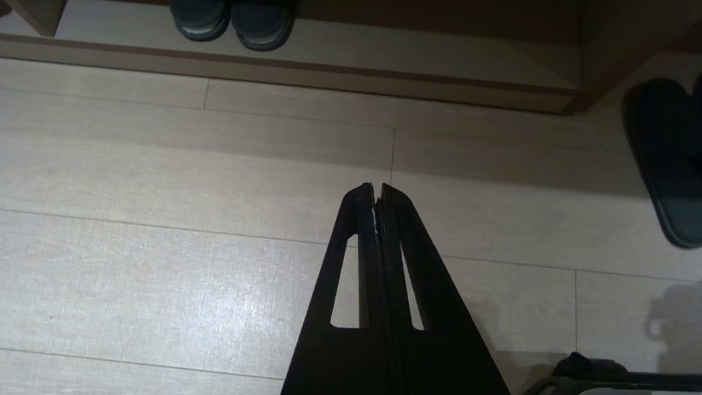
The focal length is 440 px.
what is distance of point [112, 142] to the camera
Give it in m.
0.67 metres.
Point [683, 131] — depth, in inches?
26 inches.
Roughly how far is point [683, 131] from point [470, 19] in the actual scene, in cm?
36 centimetres.
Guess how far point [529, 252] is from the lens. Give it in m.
0.66 metres.
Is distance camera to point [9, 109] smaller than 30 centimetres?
No.
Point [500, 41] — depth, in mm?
659 millimetres.
